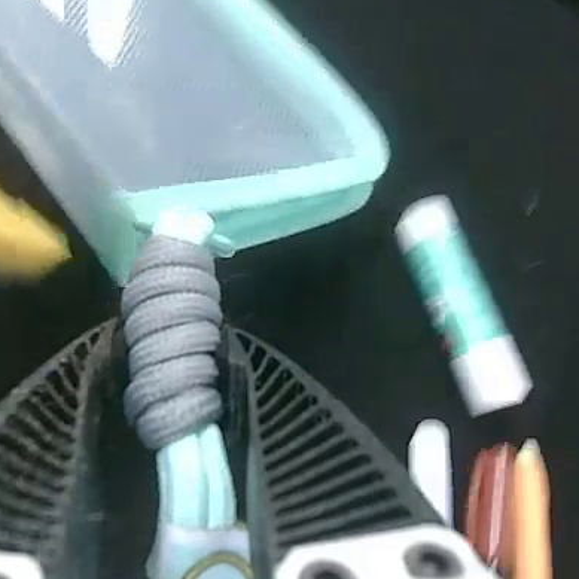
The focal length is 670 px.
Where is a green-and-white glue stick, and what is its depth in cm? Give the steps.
Position in the image: (487, 362)
Edges: (418, 203), (505, 407)
Size in pixels = sqrt((505 - 418)^2 + (407 - 203)^2) = 222 px
True size: about 8.3 cm
Depth = focal length * true size / size in pixels = 670 * 8.3 / 222 = 25.0 cm
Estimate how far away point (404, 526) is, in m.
0.08
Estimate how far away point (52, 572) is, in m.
0.07
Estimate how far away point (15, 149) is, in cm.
22.8
